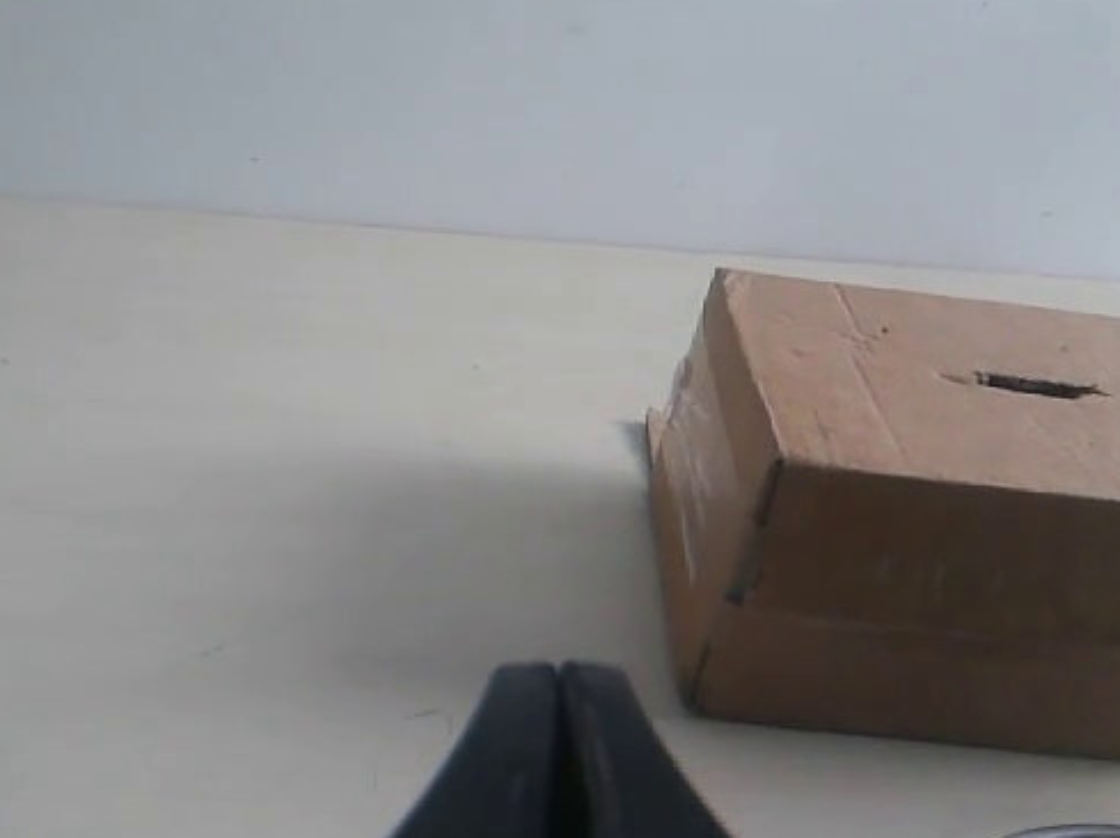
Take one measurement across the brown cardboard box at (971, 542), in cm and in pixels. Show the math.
Physical size ≈ 16.2 cm
Edges: (949, 740), (998, 306)
Size in the image = √((998 − 949)² + (740 − 306)²) = 437 px
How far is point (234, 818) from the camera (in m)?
0.322
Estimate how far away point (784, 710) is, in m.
0.372
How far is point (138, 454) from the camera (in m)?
0.458
